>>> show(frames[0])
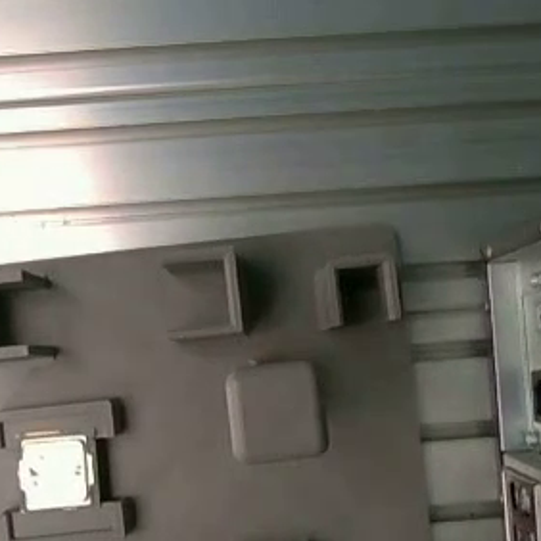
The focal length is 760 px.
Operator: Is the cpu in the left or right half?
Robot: left
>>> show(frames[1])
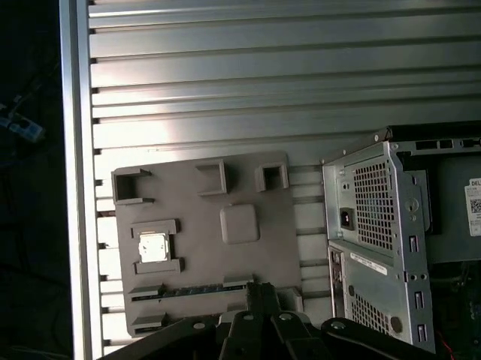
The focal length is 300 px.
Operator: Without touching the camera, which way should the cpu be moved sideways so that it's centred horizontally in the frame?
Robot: right
